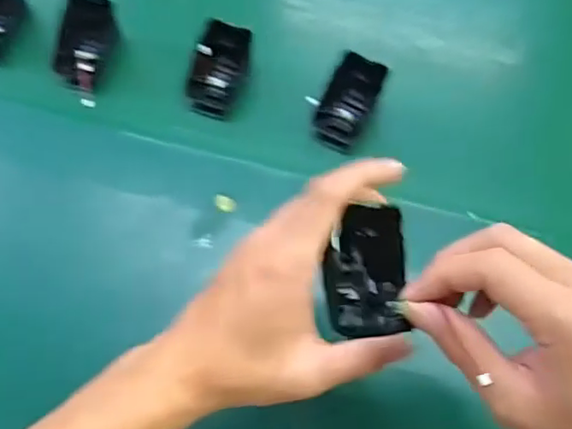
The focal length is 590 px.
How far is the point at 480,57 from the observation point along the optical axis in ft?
3.433

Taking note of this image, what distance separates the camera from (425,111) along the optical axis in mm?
1163

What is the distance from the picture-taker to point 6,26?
552 millimetres

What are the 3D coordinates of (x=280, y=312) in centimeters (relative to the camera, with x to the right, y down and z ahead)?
(-0.1, 4.6, 27.5)

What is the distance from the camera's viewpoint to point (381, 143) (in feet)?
3.960

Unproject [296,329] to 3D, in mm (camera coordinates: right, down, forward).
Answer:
(6, 55, 278)

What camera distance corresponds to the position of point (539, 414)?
240 mm

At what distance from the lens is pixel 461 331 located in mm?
258

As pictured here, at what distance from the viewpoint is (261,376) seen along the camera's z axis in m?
0.275

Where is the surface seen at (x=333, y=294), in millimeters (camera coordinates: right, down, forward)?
(27, 43, 310)

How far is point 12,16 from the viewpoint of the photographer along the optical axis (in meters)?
0.554

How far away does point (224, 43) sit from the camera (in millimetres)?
492
